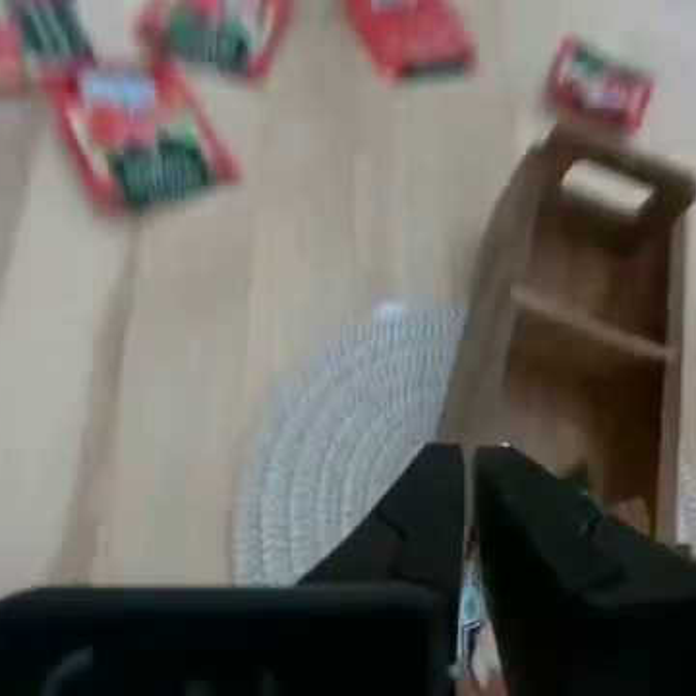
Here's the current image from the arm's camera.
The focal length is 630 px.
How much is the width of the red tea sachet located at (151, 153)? about 2.5 inches
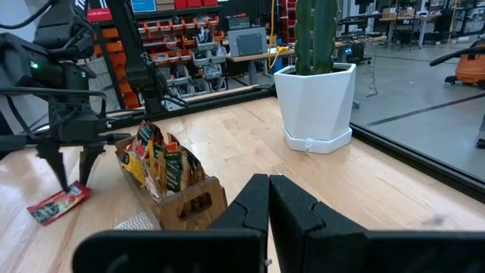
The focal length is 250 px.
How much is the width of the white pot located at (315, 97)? about 4.9 inches
